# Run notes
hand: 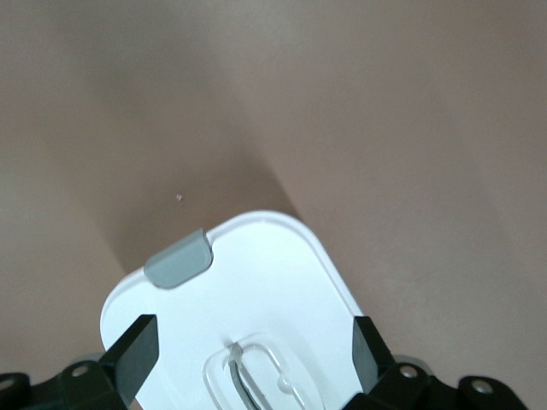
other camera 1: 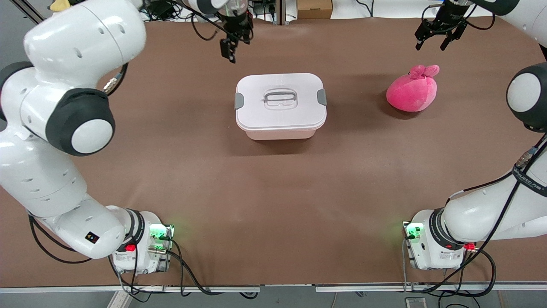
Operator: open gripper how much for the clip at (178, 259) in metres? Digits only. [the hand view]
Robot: 0.036
